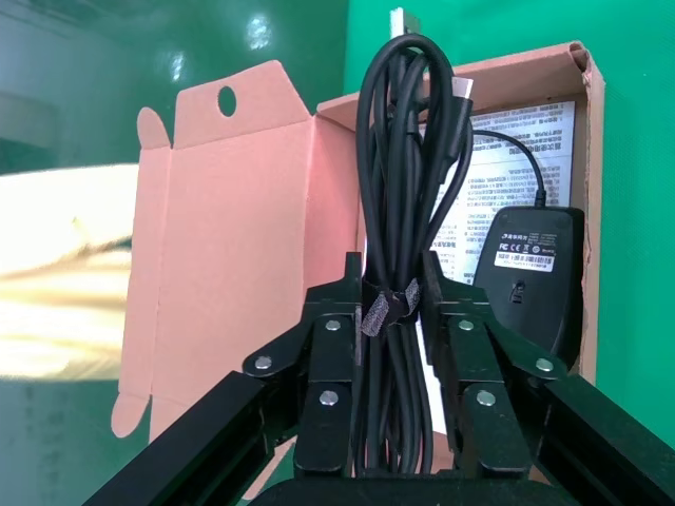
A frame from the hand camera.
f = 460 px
(1) I want the one farther from the camera, point [166, 254] or the mouse near [533, 280]. Tell me briefly.
Solution: Farther: point [166, 254]
(2) Give the 3D distance separating the mouse near [533, 280] and the white printed sheet near [523, 137]. Report lengths in mm. Tell me briefly.
Solution: Around 87 millimetres, point to point.
(3) What is the depth value of the white printed sheet near [523, 137]? Report lengths in mm. Tell me briefly.
Solution: Roughly 263 millimetres from the viewpoint.
